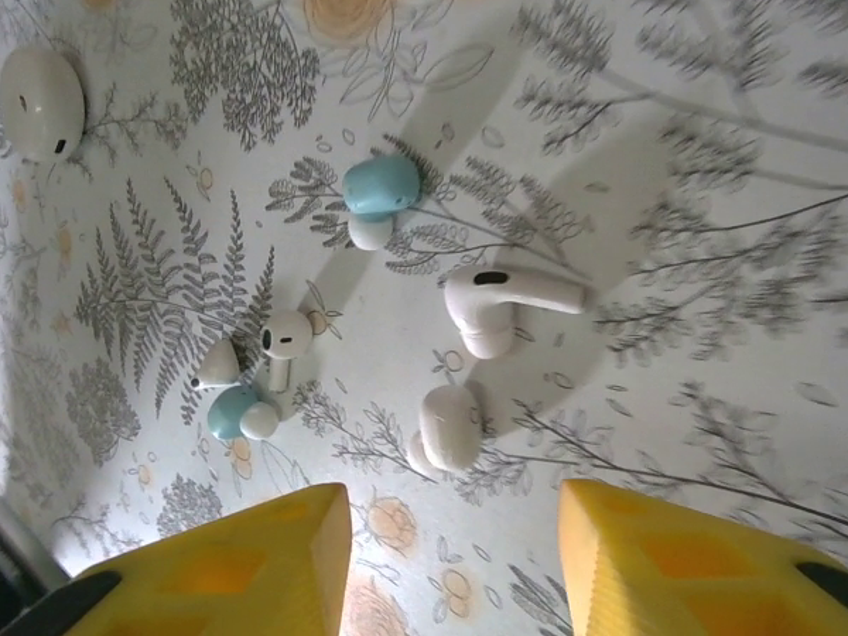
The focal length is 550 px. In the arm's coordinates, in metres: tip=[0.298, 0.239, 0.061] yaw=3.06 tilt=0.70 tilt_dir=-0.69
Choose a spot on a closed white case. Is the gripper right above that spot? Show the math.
Closed white case: pixel (41, 101)
Spot straight below the gripper: (563, 436)
Gap right in the image ~ -0.223 m
Gap up in the image ~ 0.112 m
Image right, in the arm's axes = (cos(yaw), sin(yaw)) = (cos(3.06), sin(3.06)) = (-0.997, 0.082)
Image up, in the arm's axes = (-sin(yaw), cos(yaw)) = (-0.082, -0.997)
Move = gap right * image right + gap up * image up = -0.223 * (-0.997, 0.082) + 0.112 * (-0.082, -0.997) = (0.213, -0.130) m
Goal = tip + move = (0.298, 0.239) + (0.213, -0.130) = (0.511, 0.109) m
Distance to move = sqrt(0.213**2 + (-0.130)**2) = 0.250 m
Lined up (within 0.02 m)? 0.250 >= 0.02, so no
